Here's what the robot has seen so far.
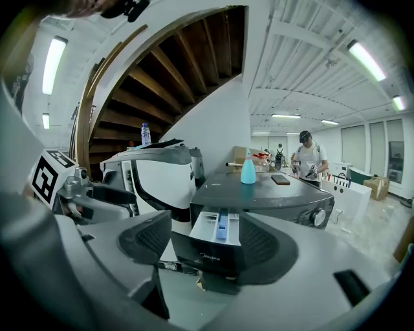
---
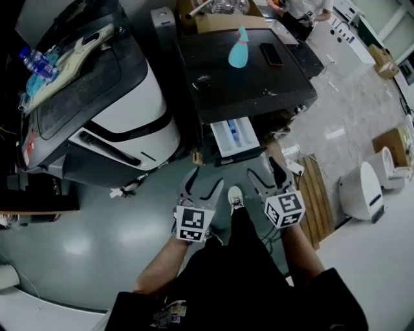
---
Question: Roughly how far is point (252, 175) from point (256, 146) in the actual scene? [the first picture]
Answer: 5.06 m

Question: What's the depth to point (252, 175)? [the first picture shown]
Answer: 0.50 m

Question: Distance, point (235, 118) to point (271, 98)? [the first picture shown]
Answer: 1.83 m

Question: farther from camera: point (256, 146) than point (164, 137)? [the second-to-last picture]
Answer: yes

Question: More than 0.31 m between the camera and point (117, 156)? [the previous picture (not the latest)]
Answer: yes

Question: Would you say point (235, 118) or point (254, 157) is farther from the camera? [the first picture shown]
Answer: point (235, 118)

